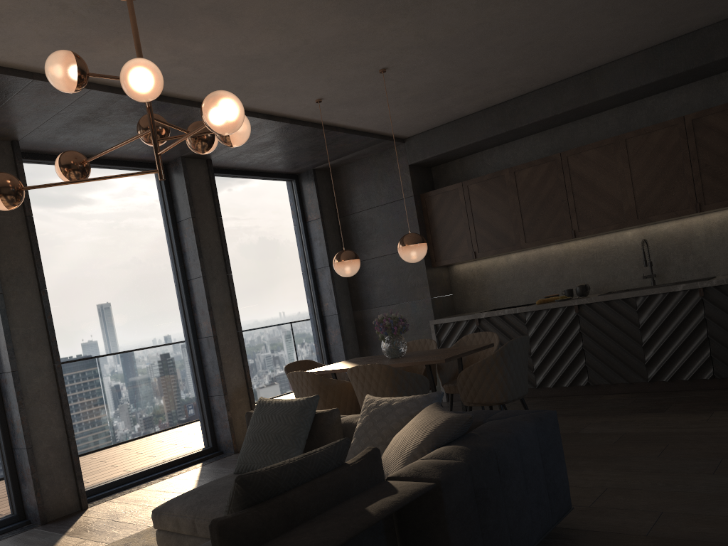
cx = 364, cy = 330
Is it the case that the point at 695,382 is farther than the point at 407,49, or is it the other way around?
the point at 695,382

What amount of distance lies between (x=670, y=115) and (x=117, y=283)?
5.43 metres

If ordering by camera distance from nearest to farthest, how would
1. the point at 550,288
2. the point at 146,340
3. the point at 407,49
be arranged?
the point at 407,49
the point at 146,340
the point at 550,288

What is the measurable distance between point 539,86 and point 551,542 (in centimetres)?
469

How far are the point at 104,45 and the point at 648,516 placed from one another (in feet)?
13.2

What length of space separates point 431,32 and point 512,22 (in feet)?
1.98

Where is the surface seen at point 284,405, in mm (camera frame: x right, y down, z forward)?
(-467, 442, 3700)

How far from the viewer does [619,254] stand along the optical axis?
20.9ft

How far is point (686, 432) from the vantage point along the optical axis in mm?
4337

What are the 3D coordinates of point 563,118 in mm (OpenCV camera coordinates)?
(1997, -2125, 6287)

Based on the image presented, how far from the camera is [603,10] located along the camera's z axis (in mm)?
4549

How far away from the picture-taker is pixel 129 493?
540 cm

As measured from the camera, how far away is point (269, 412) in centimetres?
374

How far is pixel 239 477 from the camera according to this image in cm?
193

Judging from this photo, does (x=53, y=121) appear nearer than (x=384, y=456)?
No

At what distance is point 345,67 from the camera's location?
4.79 m

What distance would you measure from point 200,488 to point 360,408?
1381 millimetres

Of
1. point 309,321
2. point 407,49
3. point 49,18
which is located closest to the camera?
point 49,18

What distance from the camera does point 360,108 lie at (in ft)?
19.1

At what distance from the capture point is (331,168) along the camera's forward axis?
25.8ft

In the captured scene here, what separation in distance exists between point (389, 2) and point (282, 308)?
4140mm

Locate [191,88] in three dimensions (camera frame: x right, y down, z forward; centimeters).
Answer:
(-129, -181, 468)

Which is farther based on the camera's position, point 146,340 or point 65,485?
point 146,340
